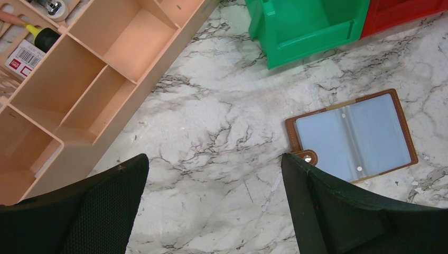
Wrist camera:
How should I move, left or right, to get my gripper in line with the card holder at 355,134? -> From what I can see, right.
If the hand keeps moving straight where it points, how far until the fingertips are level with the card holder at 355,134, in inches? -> About 4.0 in.
